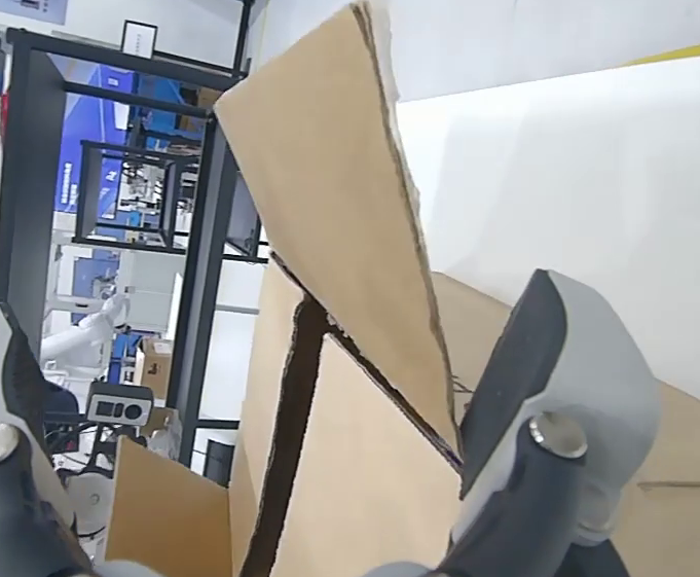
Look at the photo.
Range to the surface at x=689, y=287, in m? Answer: about 0.279 metres
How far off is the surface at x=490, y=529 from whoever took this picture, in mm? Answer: about 71 millimetres
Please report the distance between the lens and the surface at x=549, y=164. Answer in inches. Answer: about 14.5 inches
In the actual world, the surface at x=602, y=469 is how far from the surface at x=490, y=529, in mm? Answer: about 23 millimetres
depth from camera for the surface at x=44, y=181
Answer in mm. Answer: about 859 millimetres
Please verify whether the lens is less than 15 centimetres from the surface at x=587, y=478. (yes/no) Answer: yes
